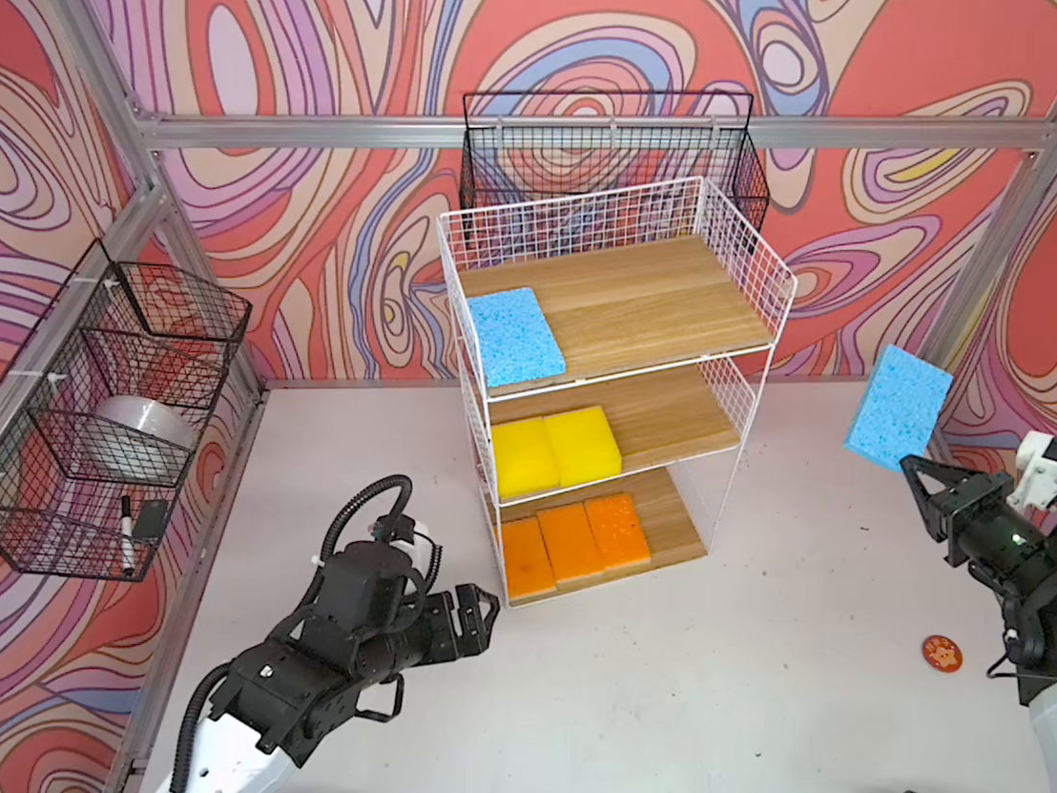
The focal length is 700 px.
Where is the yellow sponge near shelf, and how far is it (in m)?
(525, 462), 0.779 m
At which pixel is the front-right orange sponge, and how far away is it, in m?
(616, 524), 1.010 m
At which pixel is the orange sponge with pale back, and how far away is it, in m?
(530, 574), 0.962 m
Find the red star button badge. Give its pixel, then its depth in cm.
(937, 649), 92.4 cm
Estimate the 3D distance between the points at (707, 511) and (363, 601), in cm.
64.6
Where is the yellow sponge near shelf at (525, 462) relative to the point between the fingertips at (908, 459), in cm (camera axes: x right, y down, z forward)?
-39.9, 0.4, 5.5
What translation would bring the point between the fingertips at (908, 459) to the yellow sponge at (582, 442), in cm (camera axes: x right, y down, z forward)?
-33.5, -1.9, 7.1
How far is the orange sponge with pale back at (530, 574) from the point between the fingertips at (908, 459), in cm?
49.3
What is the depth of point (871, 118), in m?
0.944
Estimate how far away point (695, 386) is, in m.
0.882
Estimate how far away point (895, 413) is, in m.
0.726
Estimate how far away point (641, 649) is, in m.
0.924
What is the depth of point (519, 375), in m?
0.648
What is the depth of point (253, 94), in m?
0.904
